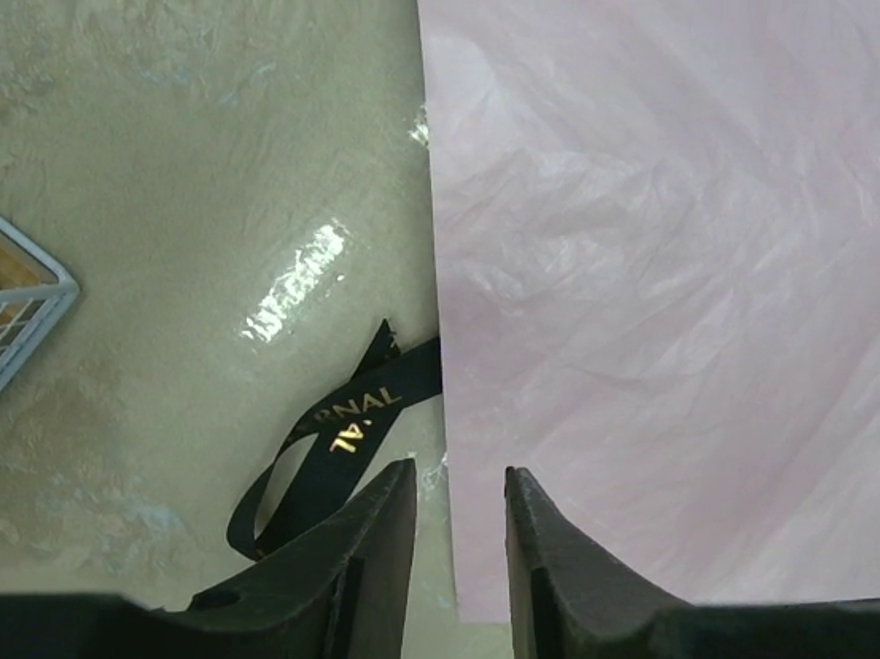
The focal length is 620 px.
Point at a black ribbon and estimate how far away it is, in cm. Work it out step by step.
Pixel: (350, 421)
Edges: (242, 553), (422, 344)
Apparent size = sqrt((422 - 242)**2 + (553 - 344)**2) = 276 px
Physical size ~ 11.8 cm
Depth = focal length * physical size / apparent size = 620 * 11.8 / 276 = 26.5 cm
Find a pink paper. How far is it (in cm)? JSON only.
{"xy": [715, 194], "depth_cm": 23.8}
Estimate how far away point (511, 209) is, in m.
0.226
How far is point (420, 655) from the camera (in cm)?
29.5
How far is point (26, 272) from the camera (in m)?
0.224
